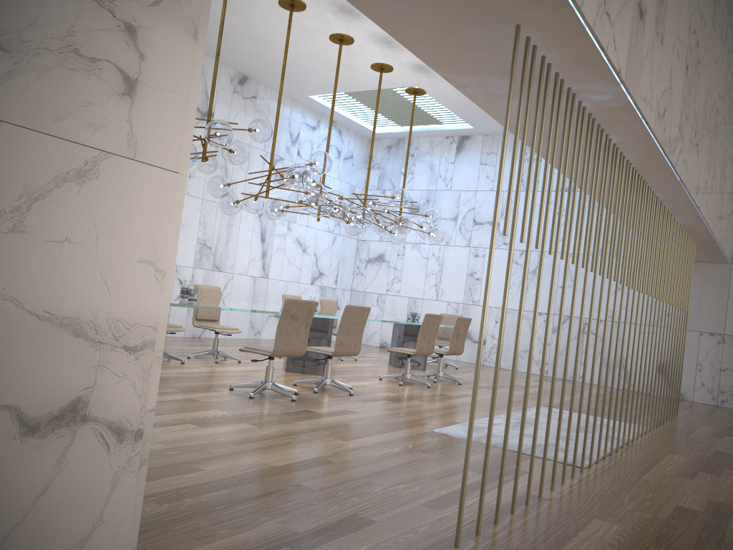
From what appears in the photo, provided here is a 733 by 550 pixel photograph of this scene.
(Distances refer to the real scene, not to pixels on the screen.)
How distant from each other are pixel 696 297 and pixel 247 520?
1068 centimetres

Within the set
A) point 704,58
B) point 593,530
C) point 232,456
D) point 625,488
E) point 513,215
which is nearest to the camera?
point 513,215

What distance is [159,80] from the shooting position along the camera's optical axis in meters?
1.05

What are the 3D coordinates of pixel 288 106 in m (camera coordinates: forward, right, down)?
(13.11, -1.60, -3.48)

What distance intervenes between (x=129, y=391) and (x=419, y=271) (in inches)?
535

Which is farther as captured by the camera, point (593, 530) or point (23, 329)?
point (593, 530)

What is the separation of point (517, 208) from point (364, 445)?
234cm

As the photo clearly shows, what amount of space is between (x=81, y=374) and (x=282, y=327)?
519 cm

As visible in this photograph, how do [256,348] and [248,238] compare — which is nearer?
[256,348]

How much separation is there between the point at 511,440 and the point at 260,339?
809cm

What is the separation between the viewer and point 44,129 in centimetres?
90

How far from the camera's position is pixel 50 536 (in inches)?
37.7

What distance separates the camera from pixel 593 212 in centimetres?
437

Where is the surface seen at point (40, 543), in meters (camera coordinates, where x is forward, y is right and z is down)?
(0.94, -0.49, 0.40)

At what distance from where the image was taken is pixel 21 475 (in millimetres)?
911

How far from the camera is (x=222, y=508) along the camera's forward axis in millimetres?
3036

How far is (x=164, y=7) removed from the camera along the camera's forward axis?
1.05m

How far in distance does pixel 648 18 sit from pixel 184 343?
834 cm

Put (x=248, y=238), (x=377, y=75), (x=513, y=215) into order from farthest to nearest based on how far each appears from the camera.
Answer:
(x=248, y=238) → (x=377, y=75) → (x=513, y=215)

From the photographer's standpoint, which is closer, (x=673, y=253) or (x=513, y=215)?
(x=513, y=215)

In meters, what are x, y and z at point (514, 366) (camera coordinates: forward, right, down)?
(3.33, 0.78, 0.48)

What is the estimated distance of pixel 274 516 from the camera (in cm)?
301

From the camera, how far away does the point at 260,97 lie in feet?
40.8
